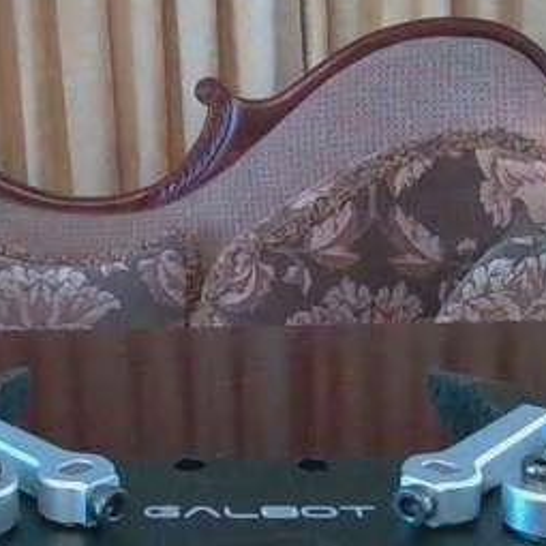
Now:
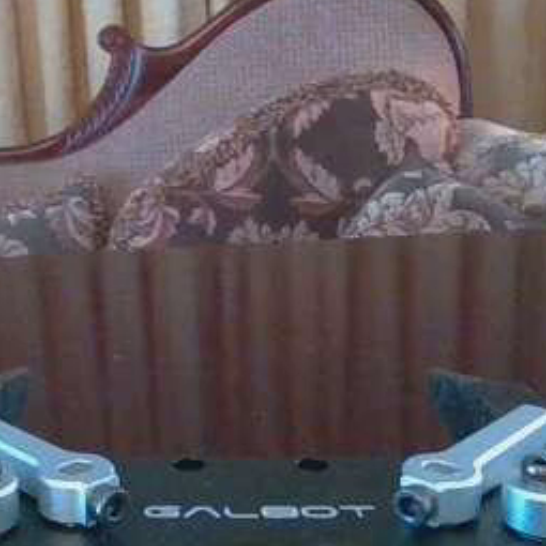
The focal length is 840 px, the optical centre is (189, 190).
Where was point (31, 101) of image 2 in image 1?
[126, 153]
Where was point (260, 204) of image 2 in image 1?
[358, 264]
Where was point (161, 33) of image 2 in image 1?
[258, 85]
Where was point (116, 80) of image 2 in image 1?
[212, 132]
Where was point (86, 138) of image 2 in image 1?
[181, 190]
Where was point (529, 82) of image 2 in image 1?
out of view
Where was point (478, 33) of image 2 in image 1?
out of view
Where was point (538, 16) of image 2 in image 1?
out of view
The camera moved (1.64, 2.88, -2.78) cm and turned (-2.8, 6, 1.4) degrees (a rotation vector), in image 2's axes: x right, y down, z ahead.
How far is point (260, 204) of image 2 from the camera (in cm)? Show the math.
In image 1: (358, 264)
Lens distortion: small
Corrected for the turn = (358, 264) rotated by (2.8, -6, -1.4) degrees = (269, 219)
Parallax in y = 219 - 204 = 15 px
Pixels from centre = 219 - 190 = 29 px
Depth = (focal length · move down - pixels from centre · move ahead) / parallax = (840 · 2.88 - 29 · (-2.78)) / 15 = (2419.2 - (-80.62)) / 15 = 2499.82 / 15 = 166.7 cm
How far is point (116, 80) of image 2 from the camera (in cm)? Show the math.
In image 1: (212, 132)
Lens distortion: small
Corrected for the turn = (212, 132) rotated by (2.8, -6, -1.4) degrees = (122, 91)
Parallax in y = 91 - 80 = 11 px
Pixels from centre = 91 - 190 = -99 px
Depth = (focal length · move down - pixels from centre · move ahead) / parallax = (840 · 2.88 - (-99) · (-2.78)) / 11 = (2419.2 - 275.22) / 11 = 2143.98 / 11 = 194.9 cm
